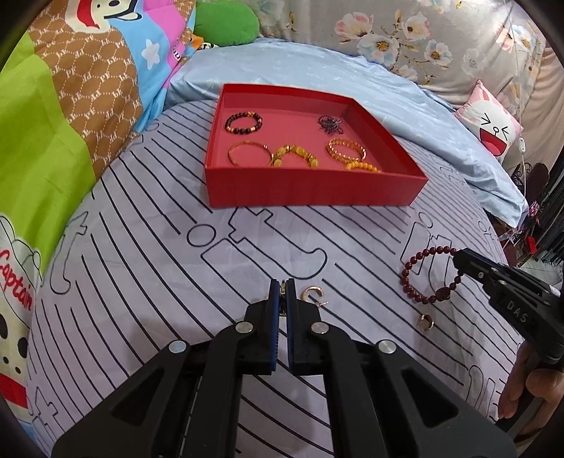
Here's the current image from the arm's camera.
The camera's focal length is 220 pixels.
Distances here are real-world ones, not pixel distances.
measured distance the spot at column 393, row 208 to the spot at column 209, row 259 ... 22 centimeters
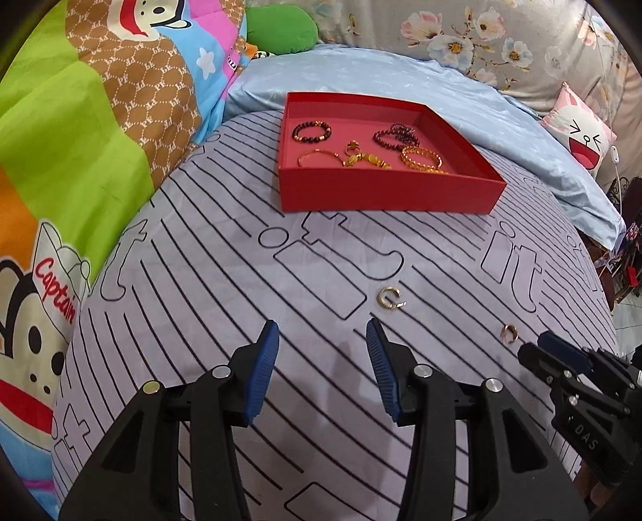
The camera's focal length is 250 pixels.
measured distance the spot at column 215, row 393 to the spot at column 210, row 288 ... 12 centimeters
